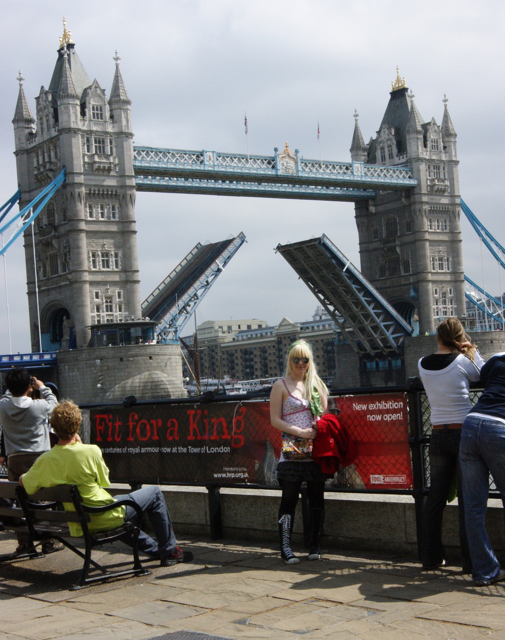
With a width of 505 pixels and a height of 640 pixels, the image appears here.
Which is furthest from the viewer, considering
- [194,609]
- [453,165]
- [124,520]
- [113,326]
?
[453,165]

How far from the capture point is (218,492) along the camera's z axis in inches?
260

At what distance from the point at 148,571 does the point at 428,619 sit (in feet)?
6.76

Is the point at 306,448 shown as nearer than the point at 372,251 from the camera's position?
Yes

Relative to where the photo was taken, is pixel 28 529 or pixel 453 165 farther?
pixel 453 165

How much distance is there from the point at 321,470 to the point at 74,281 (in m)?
36.3

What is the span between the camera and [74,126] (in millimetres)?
40562

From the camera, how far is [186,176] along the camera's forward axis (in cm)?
4325

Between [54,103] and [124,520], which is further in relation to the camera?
[54,103]

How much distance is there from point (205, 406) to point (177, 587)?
6.00 feet

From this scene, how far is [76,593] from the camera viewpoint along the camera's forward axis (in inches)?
200

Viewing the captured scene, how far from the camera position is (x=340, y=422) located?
18.9ft

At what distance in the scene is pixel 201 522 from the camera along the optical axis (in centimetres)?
673

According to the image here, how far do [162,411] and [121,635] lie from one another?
289 cm

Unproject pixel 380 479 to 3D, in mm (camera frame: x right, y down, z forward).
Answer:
(836, 1050, 5625)

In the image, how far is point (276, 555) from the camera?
5.83 meters

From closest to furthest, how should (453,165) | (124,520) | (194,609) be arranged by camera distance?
(194,609)
(124,520)
(453,165)

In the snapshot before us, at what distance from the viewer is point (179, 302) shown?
4091 centimetres

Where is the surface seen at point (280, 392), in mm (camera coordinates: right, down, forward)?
(178, 468, 5562)

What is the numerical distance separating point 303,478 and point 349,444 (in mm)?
427

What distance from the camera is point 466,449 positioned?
471cm

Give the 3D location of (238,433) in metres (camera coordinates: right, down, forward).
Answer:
(-0.10, 0.85, 6.40)

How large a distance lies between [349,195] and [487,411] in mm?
49242
